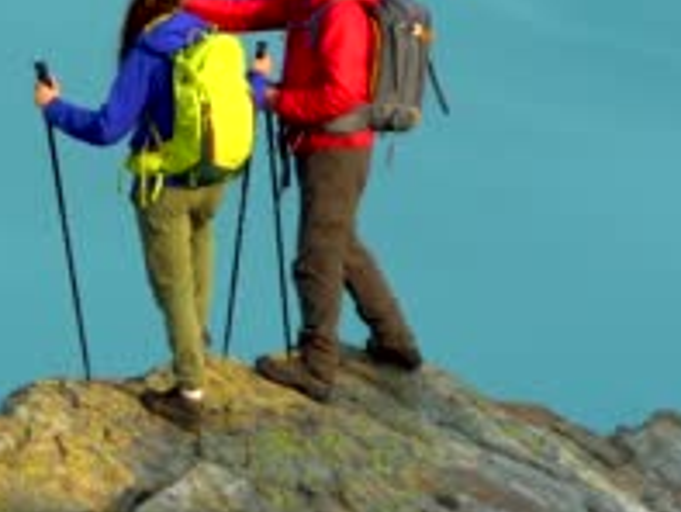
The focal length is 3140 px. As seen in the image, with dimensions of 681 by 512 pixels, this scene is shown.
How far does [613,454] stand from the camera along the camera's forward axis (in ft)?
120

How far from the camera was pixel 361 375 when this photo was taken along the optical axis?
1370 inches

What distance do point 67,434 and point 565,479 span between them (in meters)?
5.72

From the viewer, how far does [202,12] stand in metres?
32.0

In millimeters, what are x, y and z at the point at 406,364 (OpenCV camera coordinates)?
(730, 1215, 35243)

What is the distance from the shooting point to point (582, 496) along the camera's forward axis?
34.0 m

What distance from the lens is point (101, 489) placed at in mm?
31518

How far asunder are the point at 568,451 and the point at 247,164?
6152 mm

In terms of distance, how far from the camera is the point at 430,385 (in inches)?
1386

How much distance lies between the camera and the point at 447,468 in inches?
1306

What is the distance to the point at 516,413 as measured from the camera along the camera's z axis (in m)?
36.6

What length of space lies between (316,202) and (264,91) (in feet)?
4.18

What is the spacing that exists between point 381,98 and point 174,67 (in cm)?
247

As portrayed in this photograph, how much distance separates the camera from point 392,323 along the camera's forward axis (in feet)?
114

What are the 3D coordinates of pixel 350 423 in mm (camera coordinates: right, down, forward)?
(106, 1765, 33219)

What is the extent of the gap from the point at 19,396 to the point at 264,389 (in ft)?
8.78

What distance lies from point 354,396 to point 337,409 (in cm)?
67

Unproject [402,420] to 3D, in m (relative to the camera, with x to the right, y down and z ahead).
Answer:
(0.67, 1.77, 33.97)
